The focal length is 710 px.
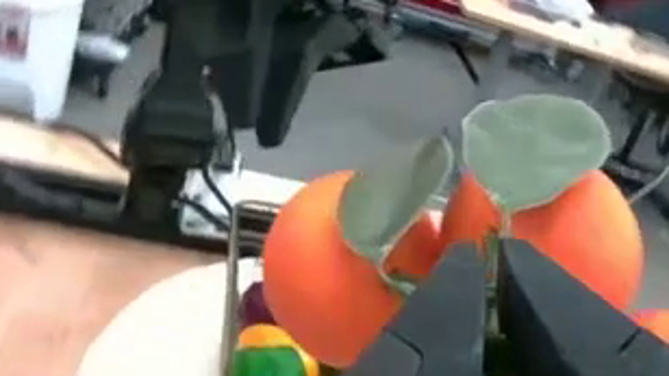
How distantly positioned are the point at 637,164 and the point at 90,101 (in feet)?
8.234

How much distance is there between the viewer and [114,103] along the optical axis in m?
2.780

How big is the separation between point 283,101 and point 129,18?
278.9cm

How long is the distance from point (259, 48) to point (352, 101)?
313.2cm

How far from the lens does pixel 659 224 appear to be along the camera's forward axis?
318.3cm

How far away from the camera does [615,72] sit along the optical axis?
3.290 m

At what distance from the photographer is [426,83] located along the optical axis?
12.917ft

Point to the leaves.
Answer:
(533,144)

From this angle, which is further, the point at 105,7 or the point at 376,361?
the point at 105,7

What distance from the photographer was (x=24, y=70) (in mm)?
2374

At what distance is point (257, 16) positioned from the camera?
1.036ft

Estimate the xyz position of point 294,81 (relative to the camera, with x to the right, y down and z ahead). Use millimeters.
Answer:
(-19, -52, 346)

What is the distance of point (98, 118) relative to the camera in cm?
265.4

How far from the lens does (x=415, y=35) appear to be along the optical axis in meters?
4.680

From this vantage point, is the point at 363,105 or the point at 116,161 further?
the point at 363,105

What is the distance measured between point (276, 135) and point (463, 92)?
12.404 ft

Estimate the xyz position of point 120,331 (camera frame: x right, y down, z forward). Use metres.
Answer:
(-0.180, 0.121, 0.632)

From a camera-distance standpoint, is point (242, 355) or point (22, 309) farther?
point (22, 309)
